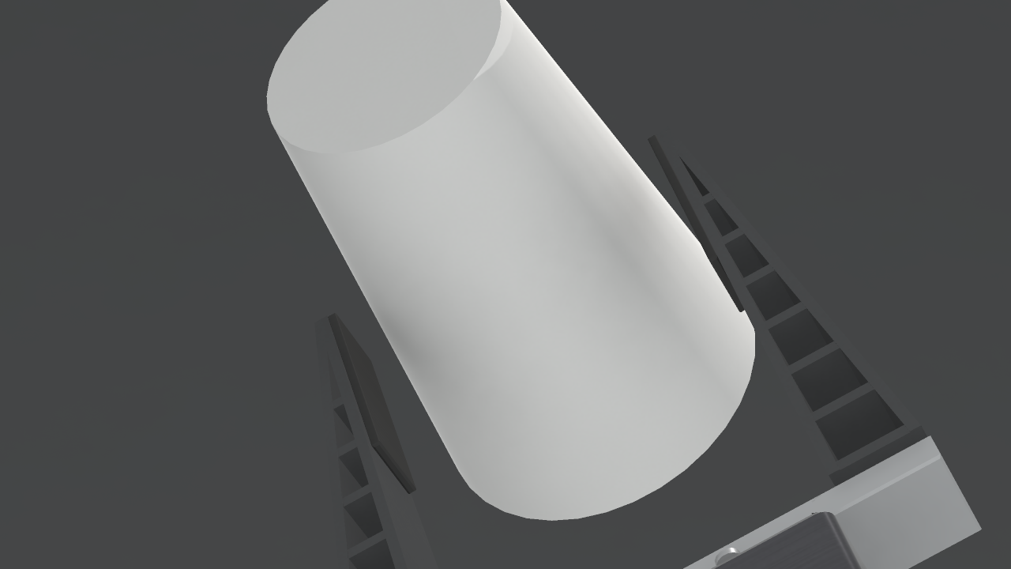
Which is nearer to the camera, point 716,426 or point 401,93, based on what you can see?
point 401,93

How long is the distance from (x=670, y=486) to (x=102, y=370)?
16.62 inches

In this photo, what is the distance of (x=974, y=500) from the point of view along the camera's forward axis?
200.4cm

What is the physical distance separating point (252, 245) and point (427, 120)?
5.449 feet

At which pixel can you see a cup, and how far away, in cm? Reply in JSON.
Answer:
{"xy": [510, 254], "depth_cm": 60.2}

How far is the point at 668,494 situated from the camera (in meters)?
2.01

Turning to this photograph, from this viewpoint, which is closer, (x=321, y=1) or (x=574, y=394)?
(x=574, y=394)

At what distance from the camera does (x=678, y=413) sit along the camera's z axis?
2.093ft

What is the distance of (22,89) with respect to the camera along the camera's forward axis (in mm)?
2397

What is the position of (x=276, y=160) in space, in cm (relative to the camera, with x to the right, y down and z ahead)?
(-18.0, -9.7, 231.8)

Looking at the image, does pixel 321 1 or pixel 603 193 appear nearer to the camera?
pixel 603 193

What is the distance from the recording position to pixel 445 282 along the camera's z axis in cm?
60.5

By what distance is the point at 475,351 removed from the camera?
0.62 meters

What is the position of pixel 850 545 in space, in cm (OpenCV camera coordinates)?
(6.1, 4.6, 51.9)

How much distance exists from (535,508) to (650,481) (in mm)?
27

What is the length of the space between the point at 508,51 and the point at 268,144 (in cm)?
175.7

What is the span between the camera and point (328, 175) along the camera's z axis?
593 mm

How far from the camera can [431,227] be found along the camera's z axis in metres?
0.59
